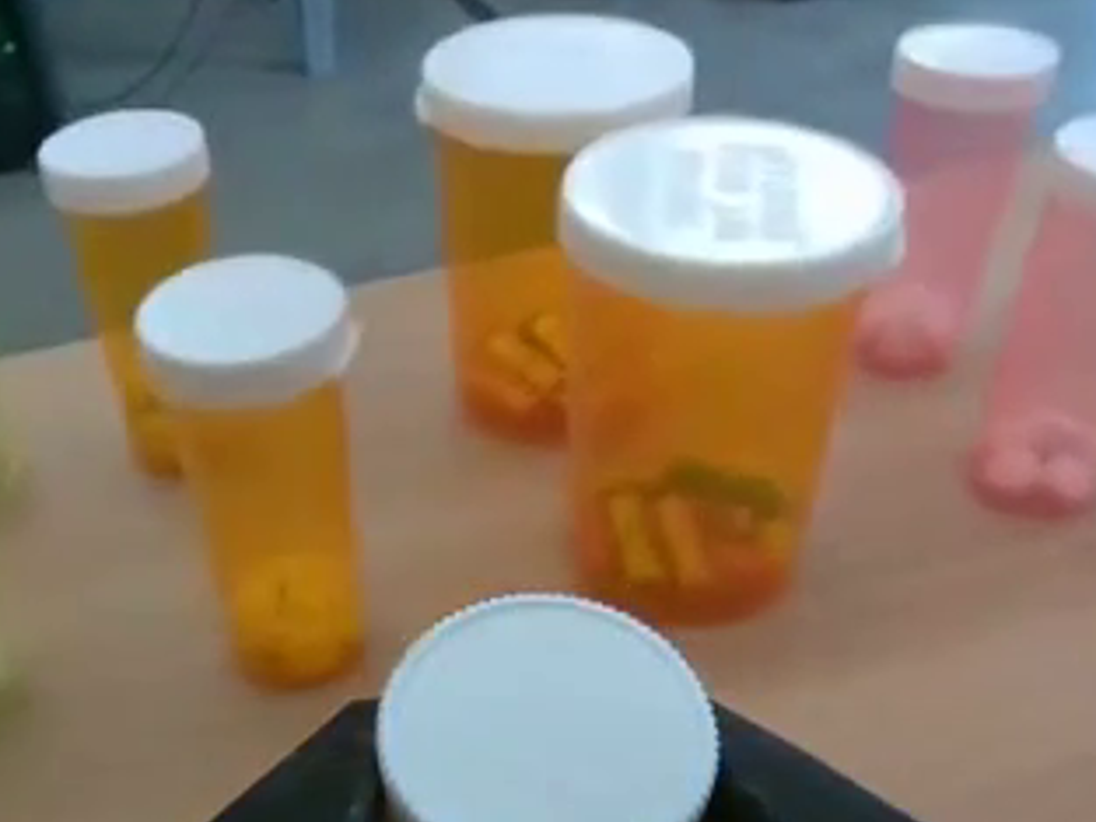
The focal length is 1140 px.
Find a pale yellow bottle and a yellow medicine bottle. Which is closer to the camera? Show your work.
Pale yellow bottle: at (540, 718), depth ≈ 9.2 cm
Yellow medicine bottle: at (540, 82), depth ≈ 18.4 cm
Depths: 9.2 < 18.4
Answer: pale yellow bottle
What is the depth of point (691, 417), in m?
0.159
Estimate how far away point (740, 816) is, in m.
0.082
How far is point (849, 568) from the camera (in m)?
0.194
